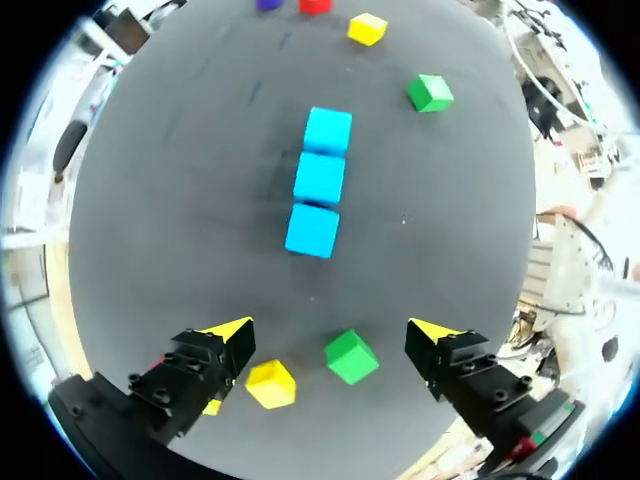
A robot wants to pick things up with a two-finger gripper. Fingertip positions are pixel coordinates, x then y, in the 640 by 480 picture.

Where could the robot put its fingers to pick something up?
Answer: [[236, 364], [309, 390]]

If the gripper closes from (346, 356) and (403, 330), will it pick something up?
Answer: No

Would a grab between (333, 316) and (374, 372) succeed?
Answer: Yes

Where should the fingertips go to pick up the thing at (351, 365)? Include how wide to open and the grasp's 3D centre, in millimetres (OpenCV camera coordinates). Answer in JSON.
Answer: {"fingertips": [[326, 368], [373, 333]], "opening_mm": 53, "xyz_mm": [17, 93, 165]}

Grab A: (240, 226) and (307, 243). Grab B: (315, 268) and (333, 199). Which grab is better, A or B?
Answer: B

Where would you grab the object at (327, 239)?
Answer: [[277, 223], [346, 238]]

